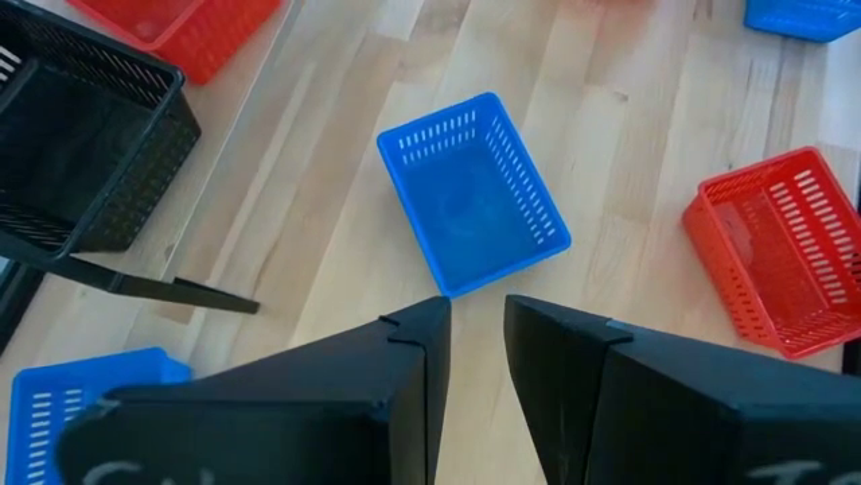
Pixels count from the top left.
The horizontal direction the black basket located at (100,130) must move in the image to reach the red basket located at (772,227) is right.
best vertical move in the frame to get closer to the blue basket located at (55,390): down
Moving the red basket located at (772,227) over to the blue basket located at (55,390) requires a horizontal shift in the frame to the left.
Relative to the red basket located at (772,227), the black basket located at (100,130) in camera depth is closer.
Toward the blue basket located at (55,390), the black basket located at (100,130) must move in the image in this vertical direction: down.
Vertical direction in the photo, the black basket located at (100,130) to the red basket located at (772,227): down.
